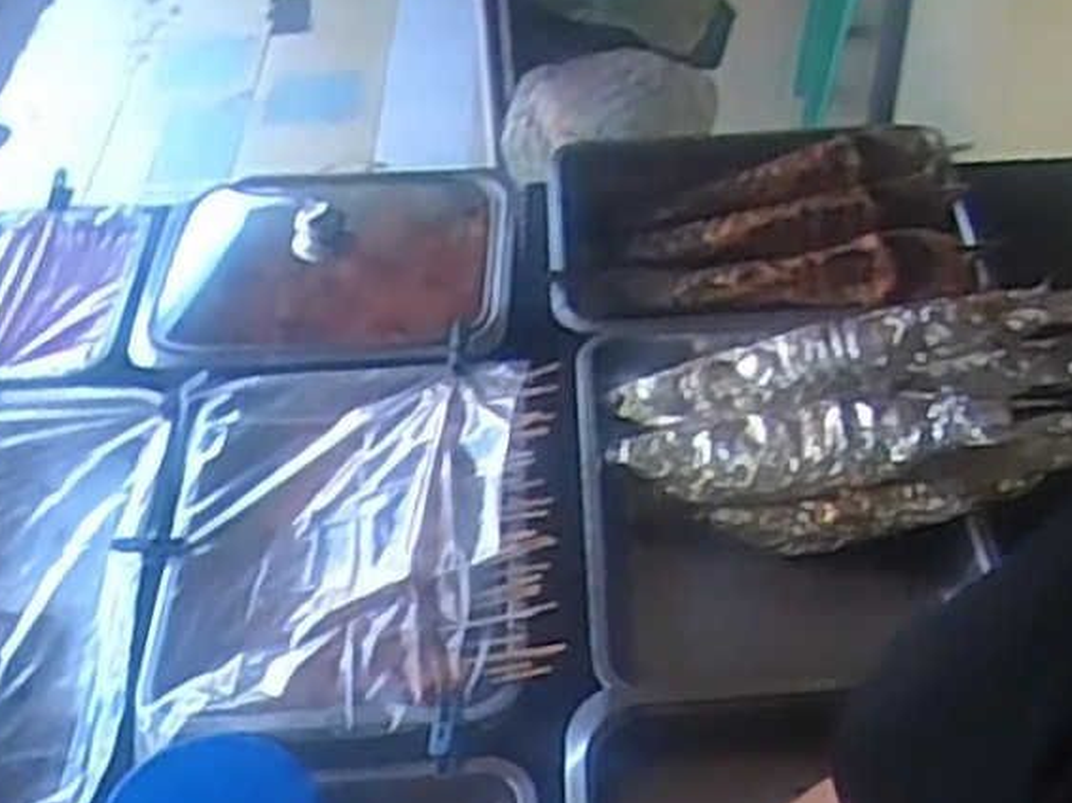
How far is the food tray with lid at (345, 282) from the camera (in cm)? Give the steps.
Opposite edges: (147, 279), (509, 265)
Physical size ≈ 34.8 cm
Size in the image = √((509 - 147)² + (279 - 265)²) = 362 px
Focal length ≈ 1290 px
Distance = focal length × physical size / size in the image = 1290 × 34.8 / 362 = 124.0 cm
